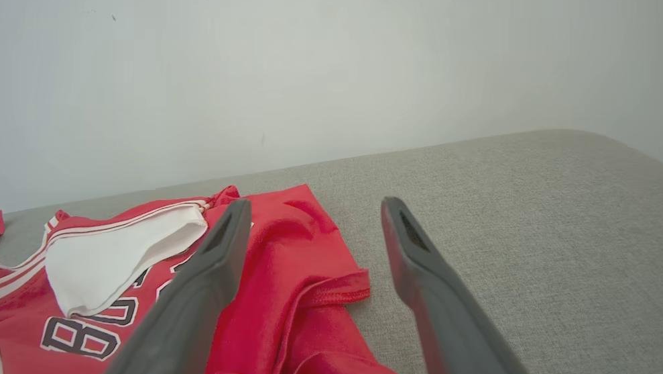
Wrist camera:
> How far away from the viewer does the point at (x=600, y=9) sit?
It's roughly 47.9 centimeters from the lens.
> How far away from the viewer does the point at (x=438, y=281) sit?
It's roughly 7.8 centimeters from the lens.
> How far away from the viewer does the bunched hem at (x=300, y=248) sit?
It's roughly 23.7 centimeters from the lens.
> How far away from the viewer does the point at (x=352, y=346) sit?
It's roughly 18.0 centimeters from the lens.
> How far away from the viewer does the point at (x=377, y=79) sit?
It's roughly 53.6 centimeters from the lens.
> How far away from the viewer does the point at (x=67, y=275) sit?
It's roughly 26.4 centimeters from the lens.
